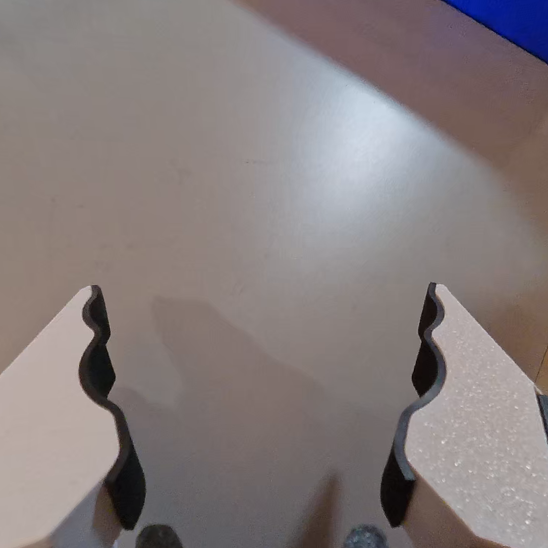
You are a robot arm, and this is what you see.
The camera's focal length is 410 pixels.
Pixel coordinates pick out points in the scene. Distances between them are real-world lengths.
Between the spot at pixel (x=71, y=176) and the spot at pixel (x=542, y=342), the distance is 9.8 inches.
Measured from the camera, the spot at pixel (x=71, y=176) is 8.0 inches away.
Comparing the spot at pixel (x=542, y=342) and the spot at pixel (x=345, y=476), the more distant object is the spot at pixel (x=542, y=342).
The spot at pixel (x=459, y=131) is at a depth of 10.9 inches.
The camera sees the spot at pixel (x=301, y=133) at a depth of 9.8 inches.
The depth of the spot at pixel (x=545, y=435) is 2.9 inches.
